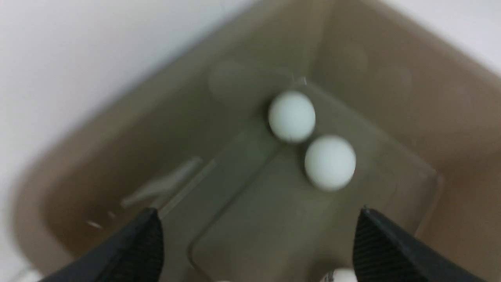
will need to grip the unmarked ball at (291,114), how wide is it 1.6 inches.
